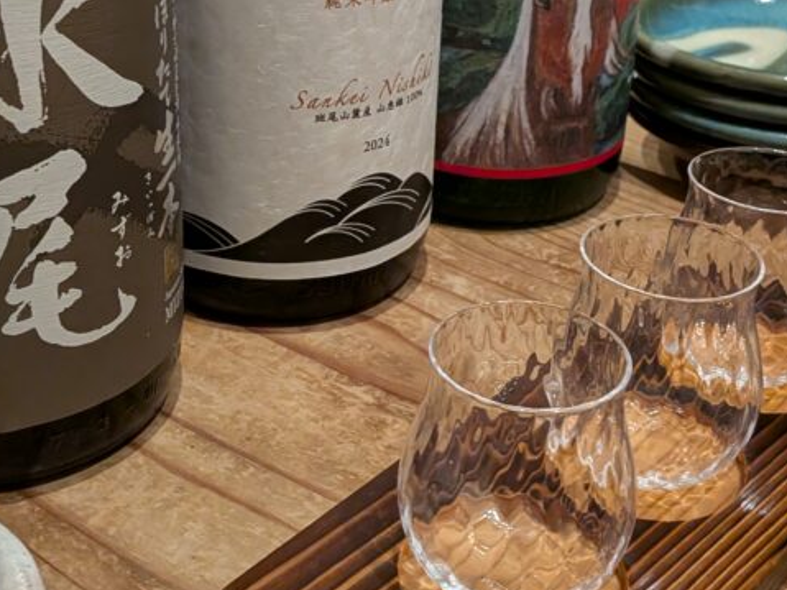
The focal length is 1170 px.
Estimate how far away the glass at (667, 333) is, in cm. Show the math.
Endpoints: (663, 214), (663, 491)
Actual span: about 6.8 cm
Span in the image = 491 - 214 = 277 px
Depth = focal length * actual span / span in the image = 1170 * 6.8 / 277 = 28.7 cm
